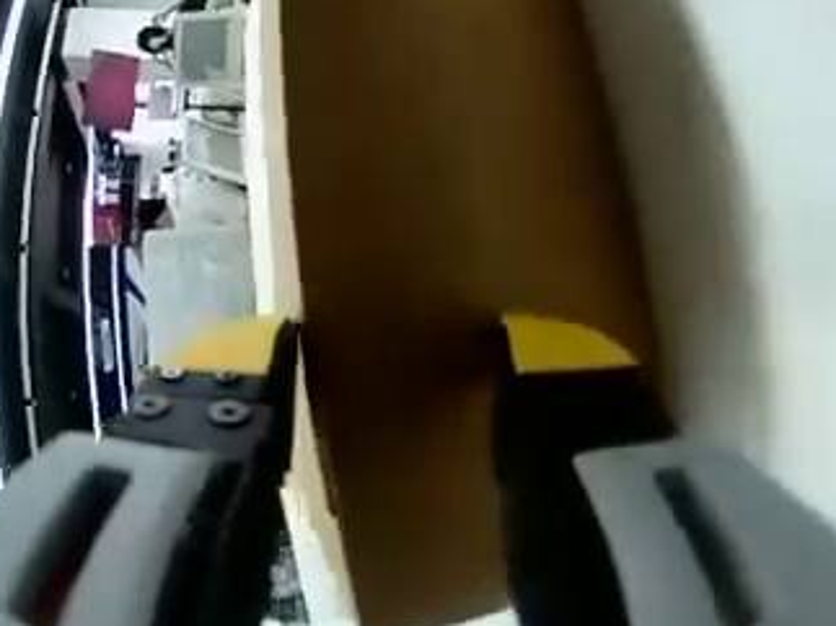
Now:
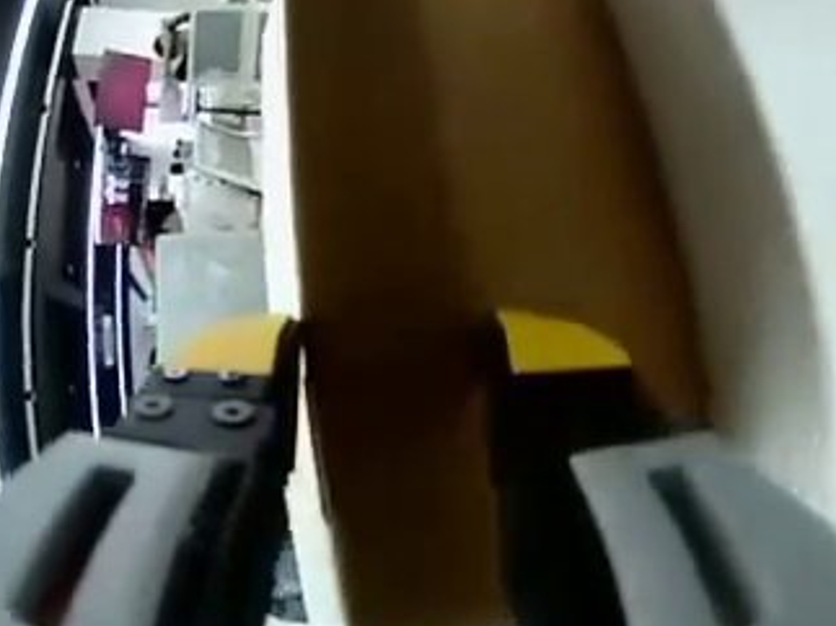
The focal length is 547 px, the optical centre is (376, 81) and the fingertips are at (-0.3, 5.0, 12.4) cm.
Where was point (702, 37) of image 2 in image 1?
[661, 4]
